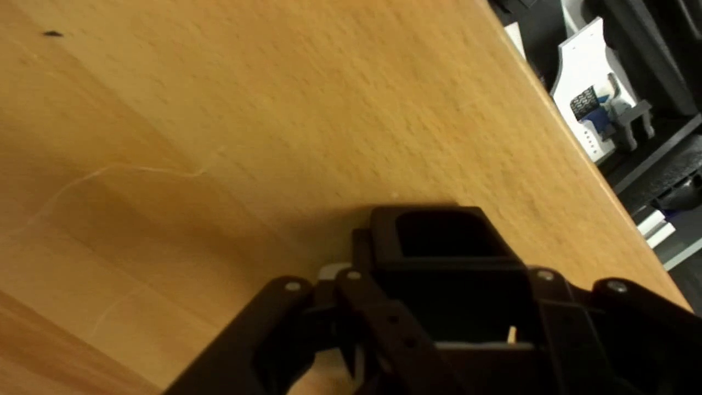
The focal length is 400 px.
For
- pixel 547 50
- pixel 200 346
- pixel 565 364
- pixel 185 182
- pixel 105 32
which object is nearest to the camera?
pixel 565 364

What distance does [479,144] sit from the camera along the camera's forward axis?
155 millimetres

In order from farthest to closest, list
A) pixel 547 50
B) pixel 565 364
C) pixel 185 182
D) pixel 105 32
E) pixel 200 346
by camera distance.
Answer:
pixel 547 50
pixel 200 346
pixel 185 182
pixel 105 32
pixel 565 364

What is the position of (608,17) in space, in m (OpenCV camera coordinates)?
(0.220, -0.157, 0.347)

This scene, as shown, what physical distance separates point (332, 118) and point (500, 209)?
3.11 inches

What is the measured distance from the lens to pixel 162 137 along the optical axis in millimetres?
142

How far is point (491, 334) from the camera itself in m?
0.138

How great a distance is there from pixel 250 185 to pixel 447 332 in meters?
0.088

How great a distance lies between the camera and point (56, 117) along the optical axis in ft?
0.446

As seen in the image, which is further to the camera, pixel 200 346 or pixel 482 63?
pixel 200 346

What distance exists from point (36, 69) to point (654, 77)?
45.1 centimetres

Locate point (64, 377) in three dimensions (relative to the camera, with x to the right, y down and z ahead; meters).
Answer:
(-0.127, 0.079, 0.178)

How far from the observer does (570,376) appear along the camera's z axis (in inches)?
2.99

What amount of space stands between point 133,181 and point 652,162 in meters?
0.443

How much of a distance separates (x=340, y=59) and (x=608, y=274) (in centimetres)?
15.4

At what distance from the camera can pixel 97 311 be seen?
0.166 meters

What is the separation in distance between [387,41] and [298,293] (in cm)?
8.9

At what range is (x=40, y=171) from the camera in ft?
0.466

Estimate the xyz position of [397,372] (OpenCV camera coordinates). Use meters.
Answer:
(0.009, 0.033, 0.078)

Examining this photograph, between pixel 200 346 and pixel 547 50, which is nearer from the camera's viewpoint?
pixel 200 346

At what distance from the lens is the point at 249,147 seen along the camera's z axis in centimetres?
14.6

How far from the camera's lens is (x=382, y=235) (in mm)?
142

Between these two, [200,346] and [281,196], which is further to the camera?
[200,346]
